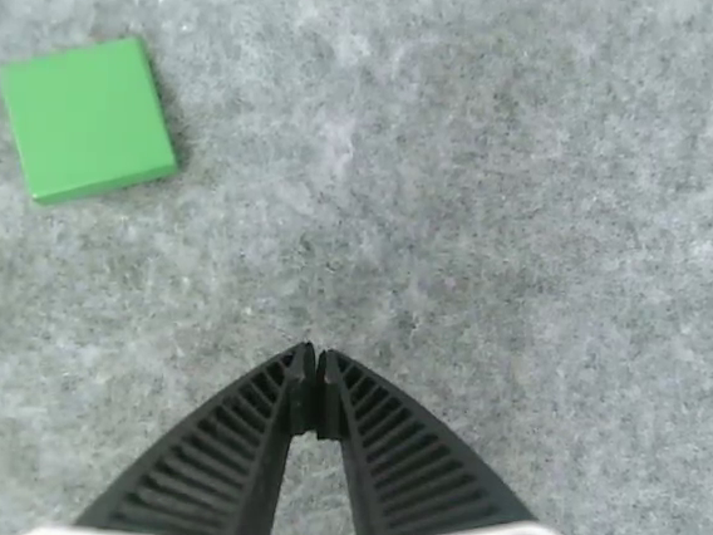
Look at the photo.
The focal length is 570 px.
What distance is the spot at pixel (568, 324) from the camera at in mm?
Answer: 158
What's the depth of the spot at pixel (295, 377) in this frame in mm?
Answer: 115
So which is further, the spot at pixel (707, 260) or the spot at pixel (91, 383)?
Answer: spot at pixel (707, 260)
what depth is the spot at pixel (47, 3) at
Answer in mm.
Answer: 149
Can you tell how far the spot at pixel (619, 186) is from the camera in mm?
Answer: 165
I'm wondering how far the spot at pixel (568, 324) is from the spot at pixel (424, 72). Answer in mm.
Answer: 80
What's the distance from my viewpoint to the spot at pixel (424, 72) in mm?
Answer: 160
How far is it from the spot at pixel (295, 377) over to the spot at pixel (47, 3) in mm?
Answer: 121
